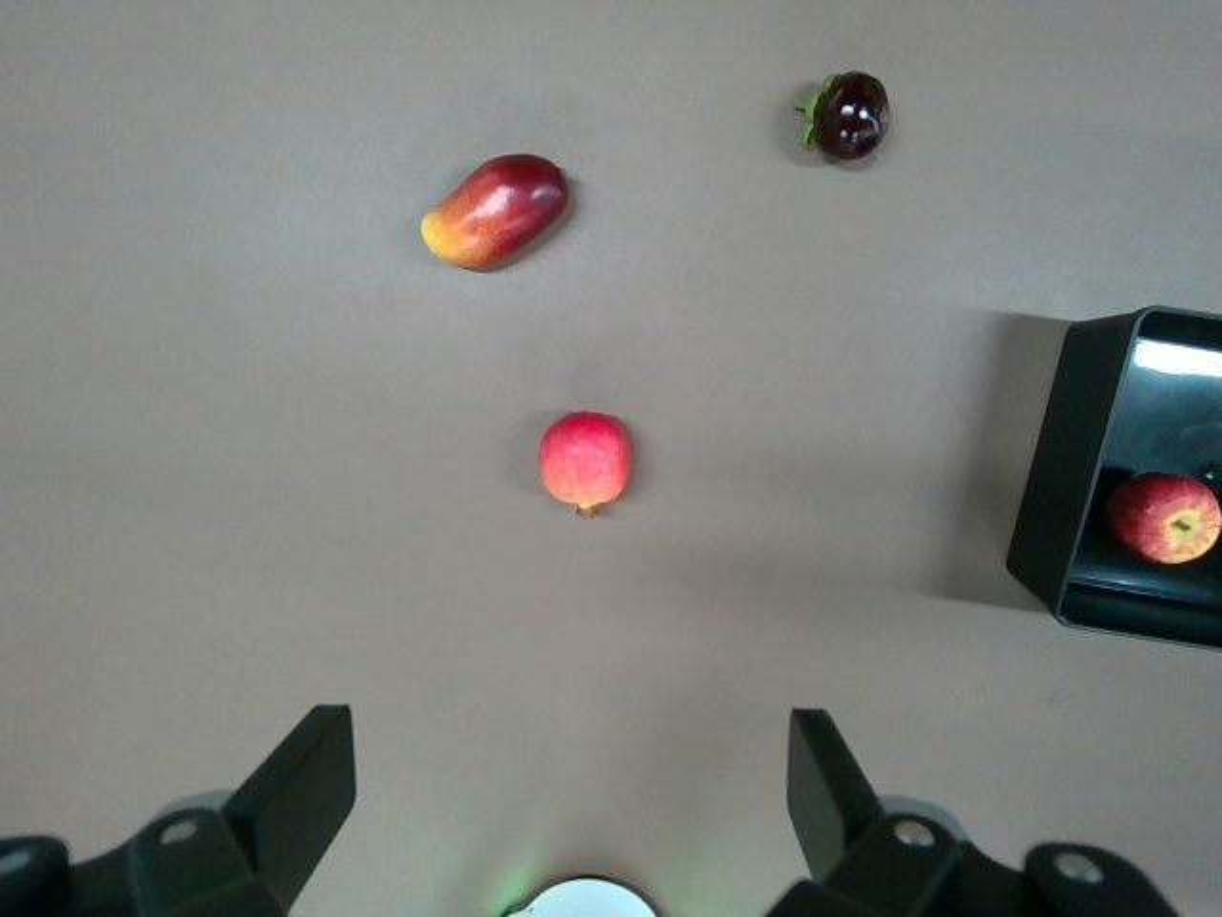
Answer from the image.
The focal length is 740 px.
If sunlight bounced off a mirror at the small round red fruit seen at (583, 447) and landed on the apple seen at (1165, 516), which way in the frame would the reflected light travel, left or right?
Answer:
right
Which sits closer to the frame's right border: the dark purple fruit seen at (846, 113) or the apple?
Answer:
the apple
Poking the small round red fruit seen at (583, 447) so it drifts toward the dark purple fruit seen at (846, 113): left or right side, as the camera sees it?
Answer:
left
